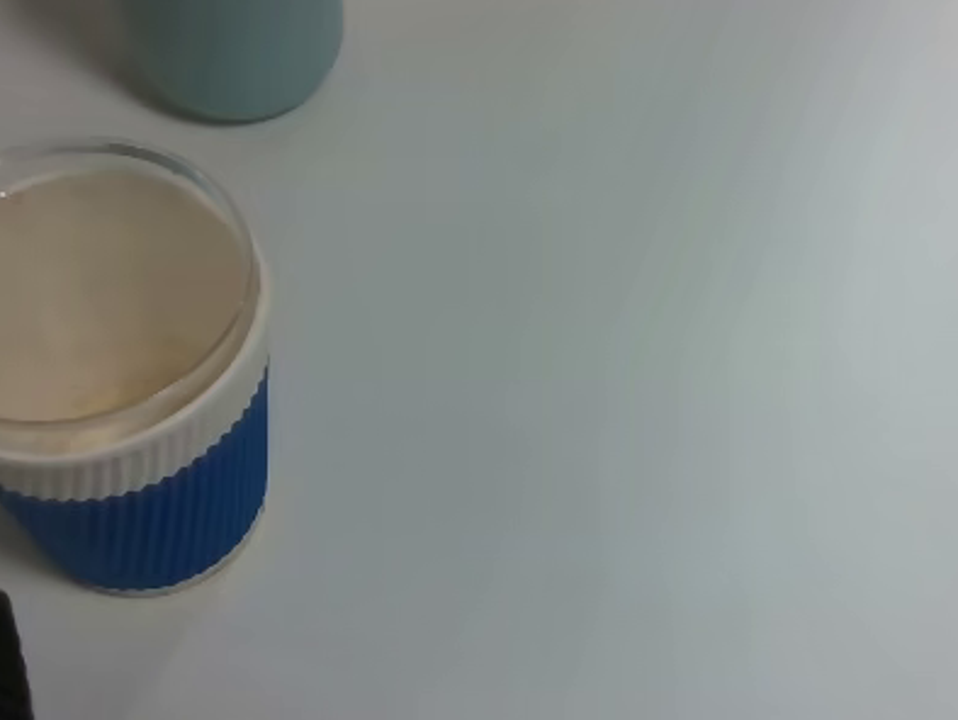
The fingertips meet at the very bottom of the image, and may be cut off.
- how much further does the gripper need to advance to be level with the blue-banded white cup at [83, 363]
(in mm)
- Only counting the approach direction, the blue-banded white cup at [83, 363] is forward of the fingertip plane by 211mm.
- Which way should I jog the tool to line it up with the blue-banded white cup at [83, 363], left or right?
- In the photo, the blue-banded white cup at [83, 363] is found to the left of the gripper.
